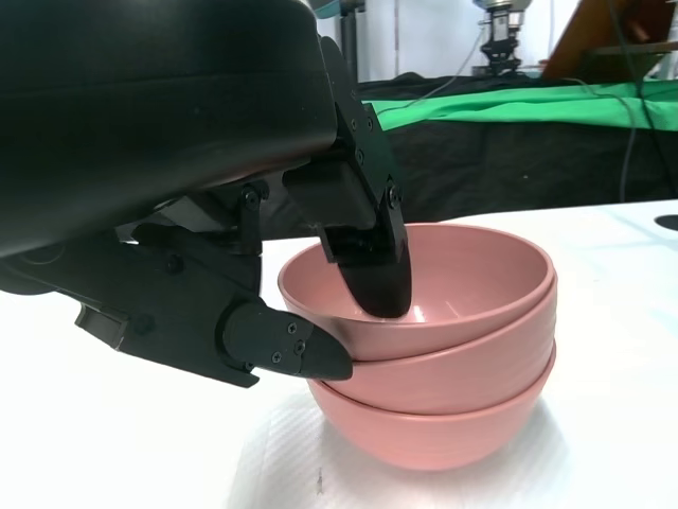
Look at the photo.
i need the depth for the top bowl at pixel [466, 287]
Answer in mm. 228
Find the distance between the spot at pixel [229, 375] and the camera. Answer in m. 0.103
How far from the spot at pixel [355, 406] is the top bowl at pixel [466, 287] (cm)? 10.3
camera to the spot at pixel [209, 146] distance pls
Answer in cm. 6.7
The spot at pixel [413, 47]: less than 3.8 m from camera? yes
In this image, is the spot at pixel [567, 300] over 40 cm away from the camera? no
